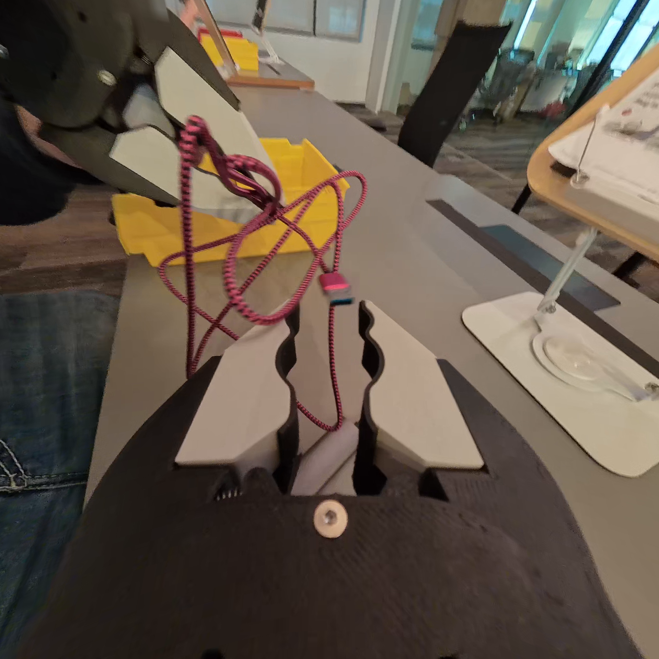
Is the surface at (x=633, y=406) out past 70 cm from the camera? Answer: no
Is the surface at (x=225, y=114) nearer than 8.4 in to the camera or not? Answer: yes
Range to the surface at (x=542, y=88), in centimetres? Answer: Estimated at 477.8 cm.
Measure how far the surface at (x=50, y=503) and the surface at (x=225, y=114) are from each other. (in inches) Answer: They're about 12.6 in apart.
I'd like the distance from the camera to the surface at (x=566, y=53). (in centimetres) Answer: Roughly 451.6 cm from the viewpoint.
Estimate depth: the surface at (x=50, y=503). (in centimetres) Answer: Looks like 22.5 cm.
